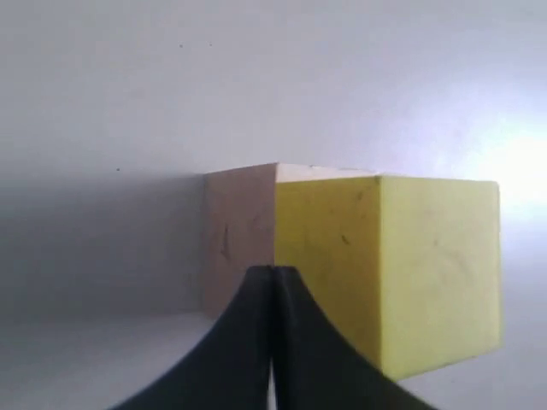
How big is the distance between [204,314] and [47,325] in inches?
3.10

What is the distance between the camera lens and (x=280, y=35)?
0.895ft

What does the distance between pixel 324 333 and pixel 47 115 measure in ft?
0.592

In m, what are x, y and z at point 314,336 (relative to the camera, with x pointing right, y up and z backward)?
(0.008, -0.029, -0.081)

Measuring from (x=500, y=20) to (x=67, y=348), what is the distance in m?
0.433

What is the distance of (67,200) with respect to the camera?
207mm

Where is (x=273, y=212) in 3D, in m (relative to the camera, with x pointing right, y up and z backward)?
(0.000, -0.011, -0.176)

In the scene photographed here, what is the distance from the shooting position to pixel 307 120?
0.282m

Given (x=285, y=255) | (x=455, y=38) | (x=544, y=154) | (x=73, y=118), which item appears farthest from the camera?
(x=544, y=154)

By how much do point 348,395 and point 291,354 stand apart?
0.015 meters

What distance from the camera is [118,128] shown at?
0.220 metres

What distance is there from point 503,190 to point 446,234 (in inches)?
11.77

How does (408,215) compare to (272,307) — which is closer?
(272,307)

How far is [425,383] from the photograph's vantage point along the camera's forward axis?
0.332 meters

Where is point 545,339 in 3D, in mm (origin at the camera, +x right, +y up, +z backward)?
(271, -153, -421)

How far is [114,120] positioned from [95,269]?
0.077 meters

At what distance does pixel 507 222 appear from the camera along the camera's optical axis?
0.393 meters

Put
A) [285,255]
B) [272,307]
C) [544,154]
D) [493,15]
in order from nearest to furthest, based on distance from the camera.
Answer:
[272,307] → [285,255] → [493,15] → [544,154]

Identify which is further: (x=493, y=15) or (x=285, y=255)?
(x=493, y=15)

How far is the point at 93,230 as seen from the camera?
212 millimetres

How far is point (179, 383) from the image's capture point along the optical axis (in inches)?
2.52

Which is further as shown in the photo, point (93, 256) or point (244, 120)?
point (244, 120)

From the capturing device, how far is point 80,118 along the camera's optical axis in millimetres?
211
